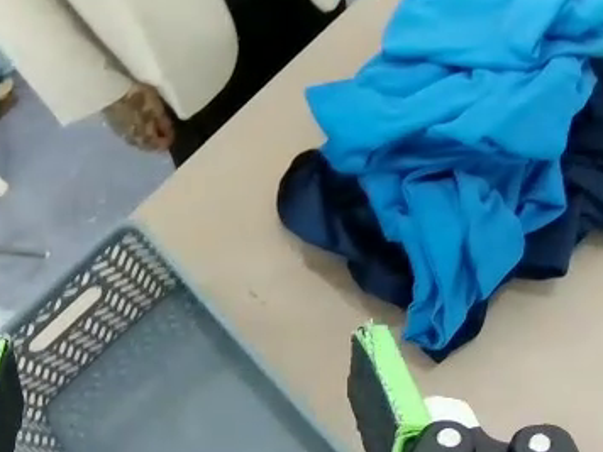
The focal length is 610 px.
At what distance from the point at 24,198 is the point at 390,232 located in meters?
1.671

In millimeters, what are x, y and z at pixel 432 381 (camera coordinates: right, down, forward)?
(112, 131, 501)

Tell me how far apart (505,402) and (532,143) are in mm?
212

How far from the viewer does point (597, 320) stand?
1.591 ft

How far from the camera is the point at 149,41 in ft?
2.085

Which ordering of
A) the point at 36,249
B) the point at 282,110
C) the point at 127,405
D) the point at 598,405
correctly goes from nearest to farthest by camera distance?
the point at 598,405 → the point at 127,405 → the point at 282,110 → the point at 36,249

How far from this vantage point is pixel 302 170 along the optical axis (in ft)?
1.879

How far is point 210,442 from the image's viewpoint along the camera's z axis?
515 millimetres

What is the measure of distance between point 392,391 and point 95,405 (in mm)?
508

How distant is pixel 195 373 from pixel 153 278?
0.096 m

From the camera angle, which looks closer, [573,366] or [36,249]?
[573,366]

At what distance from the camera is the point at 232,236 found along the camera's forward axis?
23.65 inches

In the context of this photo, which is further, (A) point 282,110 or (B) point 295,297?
(A) point 282,110

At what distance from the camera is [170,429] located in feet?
1.732

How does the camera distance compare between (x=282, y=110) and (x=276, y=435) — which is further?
(x=282, y=110)

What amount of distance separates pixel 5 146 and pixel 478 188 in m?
1.920

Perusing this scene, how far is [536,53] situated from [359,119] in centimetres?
14.4

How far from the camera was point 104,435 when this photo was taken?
1.763ft

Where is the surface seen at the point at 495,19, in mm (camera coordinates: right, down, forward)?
(160, -162, 461)

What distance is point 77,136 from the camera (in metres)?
1.880

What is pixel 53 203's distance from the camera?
5.883ft

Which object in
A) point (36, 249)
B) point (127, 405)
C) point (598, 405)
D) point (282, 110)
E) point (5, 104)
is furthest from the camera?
point (5, 104)

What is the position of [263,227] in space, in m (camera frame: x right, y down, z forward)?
(-0.037, 0.002, 0.597)
